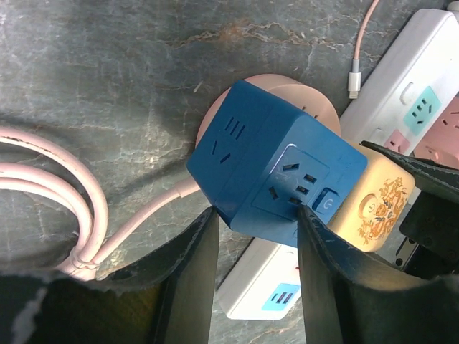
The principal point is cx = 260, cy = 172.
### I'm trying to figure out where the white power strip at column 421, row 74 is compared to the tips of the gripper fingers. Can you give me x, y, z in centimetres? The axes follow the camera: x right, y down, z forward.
(12.5, -9.4, 8.7)

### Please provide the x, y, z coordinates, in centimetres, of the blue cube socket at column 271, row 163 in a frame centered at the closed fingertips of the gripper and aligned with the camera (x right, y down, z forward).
(0.7, -2.3, -2.3)

